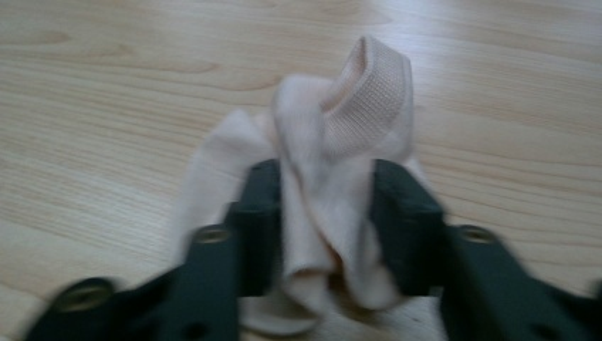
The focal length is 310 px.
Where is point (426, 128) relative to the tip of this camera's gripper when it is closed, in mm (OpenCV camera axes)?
(46, -25, 21)

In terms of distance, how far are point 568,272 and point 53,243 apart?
0.175m

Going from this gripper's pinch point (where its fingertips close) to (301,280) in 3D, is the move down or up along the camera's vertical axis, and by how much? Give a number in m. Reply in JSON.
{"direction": "down", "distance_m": 0.022}

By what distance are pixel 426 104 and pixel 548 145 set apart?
53 mm

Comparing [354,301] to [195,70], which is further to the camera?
[195,70]

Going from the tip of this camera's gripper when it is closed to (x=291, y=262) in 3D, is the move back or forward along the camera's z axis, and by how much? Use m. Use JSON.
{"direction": "back", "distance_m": 0.033}

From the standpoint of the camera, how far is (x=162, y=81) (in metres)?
0.146

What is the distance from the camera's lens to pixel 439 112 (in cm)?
13.8

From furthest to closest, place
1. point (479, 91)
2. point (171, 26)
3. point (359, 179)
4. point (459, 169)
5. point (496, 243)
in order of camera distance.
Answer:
point (171, 26)
point (479, 91)
point (459, 169)
point (359, 179)
point (496, 243)

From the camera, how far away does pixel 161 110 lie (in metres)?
0.137

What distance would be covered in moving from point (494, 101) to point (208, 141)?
0.129 m

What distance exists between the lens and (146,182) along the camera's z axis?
0.118 meters

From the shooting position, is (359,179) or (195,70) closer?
(359,179)

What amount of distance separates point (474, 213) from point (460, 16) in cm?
12.5

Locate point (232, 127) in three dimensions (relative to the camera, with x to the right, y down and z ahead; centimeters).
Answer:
(-2.5, -1.6, 11.2)

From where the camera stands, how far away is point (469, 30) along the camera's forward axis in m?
0.169

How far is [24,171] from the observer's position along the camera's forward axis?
12.0 cm

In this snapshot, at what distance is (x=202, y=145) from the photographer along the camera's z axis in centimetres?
11.3

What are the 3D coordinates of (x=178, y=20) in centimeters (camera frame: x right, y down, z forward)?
(-6.8, -8.3, 17.1)

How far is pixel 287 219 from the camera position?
3.39 inches

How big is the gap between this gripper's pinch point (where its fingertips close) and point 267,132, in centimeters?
2.9

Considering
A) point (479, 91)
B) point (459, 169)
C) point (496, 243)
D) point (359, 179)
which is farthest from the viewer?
point (479, 91)

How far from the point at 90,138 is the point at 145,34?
0.069 meters

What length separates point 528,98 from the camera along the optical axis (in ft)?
0.470

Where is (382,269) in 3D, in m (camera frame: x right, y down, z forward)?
(0.022, 0.027, 0.084)

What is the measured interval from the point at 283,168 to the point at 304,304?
4.1cm

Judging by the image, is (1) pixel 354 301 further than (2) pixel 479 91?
No
